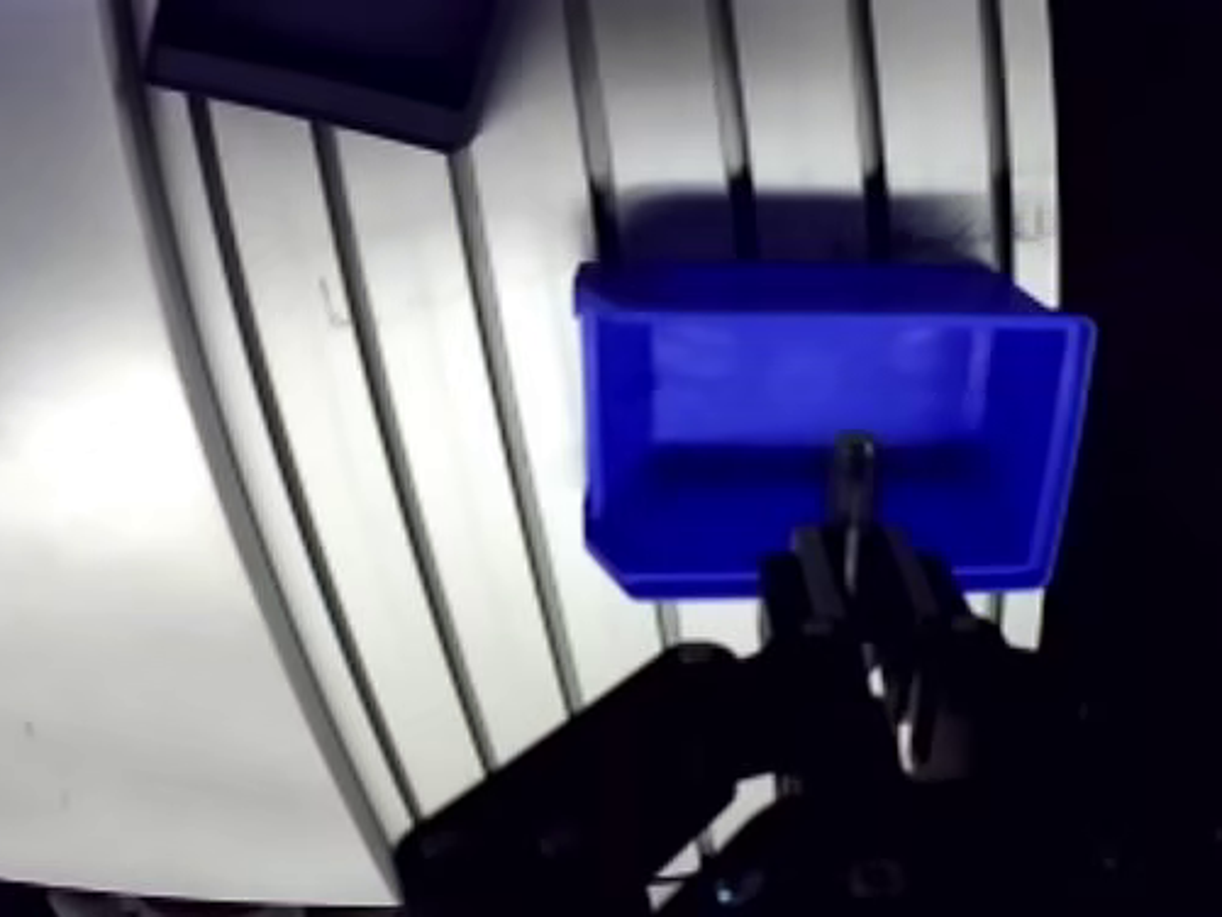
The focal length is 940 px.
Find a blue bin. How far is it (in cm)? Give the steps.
Position in the image: (754, 357)
Endpoints: (587, 434), (1082, 419)
Apparent span = √((1082 - 587)² + (434 - 419)²) = 495 px
Actual span ≈ 17.3 cm
Depth = focal length · actual span / apparent span = 940 · 17.3 / 495 = 32.9 cm
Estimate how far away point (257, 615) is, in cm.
39.0
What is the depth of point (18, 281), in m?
0.318
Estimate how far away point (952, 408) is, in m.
0.370
